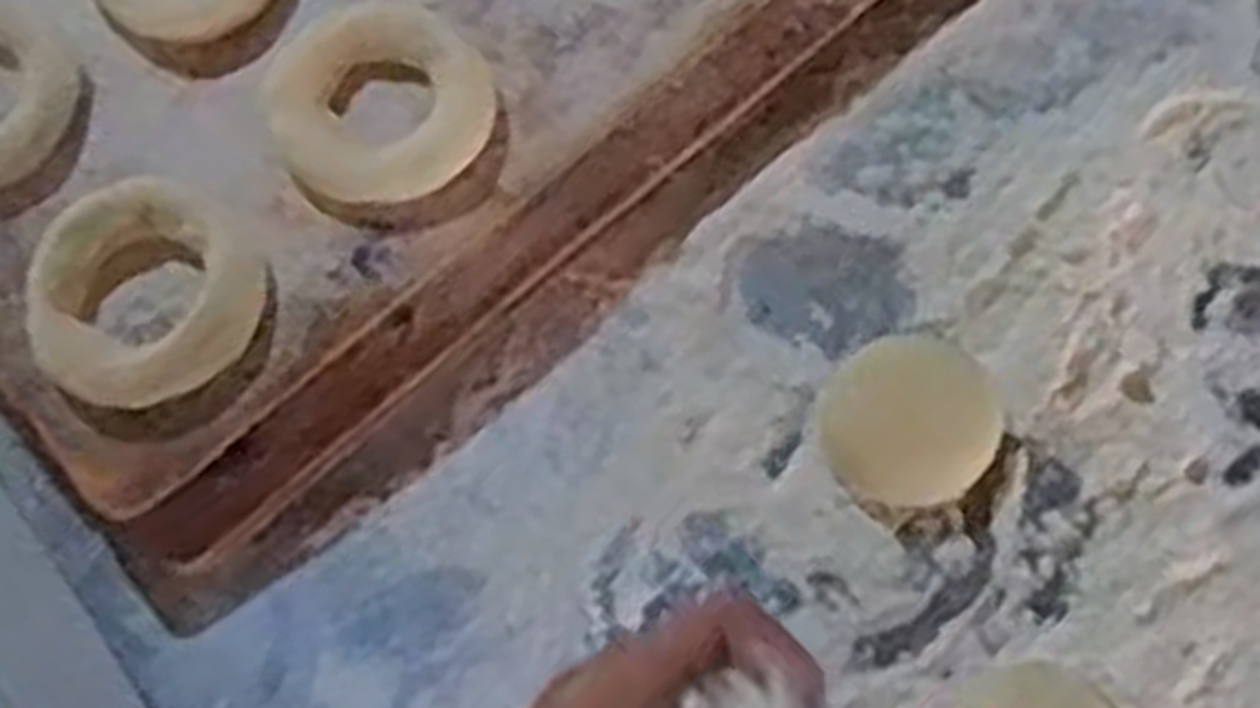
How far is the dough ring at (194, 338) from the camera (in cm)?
54.6
